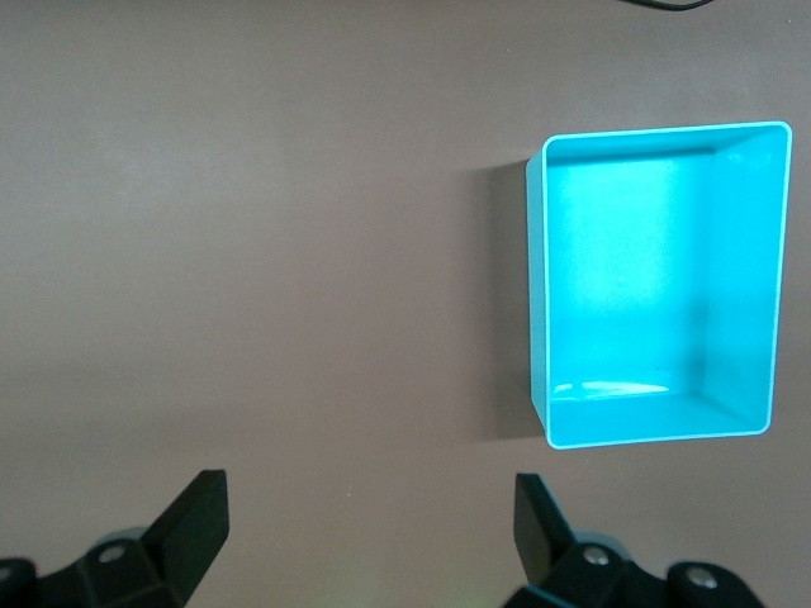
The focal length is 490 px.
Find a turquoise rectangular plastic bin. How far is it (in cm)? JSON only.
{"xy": [657, 227], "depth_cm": 58.3}
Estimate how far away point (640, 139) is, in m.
0.494
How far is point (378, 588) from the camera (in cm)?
66.5
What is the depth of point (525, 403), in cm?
62.1
